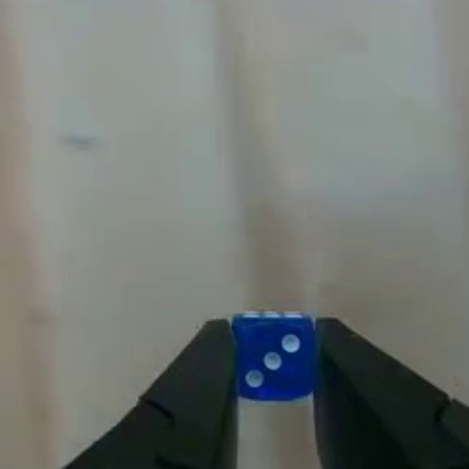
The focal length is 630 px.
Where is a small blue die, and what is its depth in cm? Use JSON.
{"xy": [277, 335], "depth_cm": 10.3}
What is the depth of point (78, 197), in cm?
13.3
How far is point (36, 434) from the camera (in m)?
0.130
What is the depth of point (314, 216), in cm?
12.9
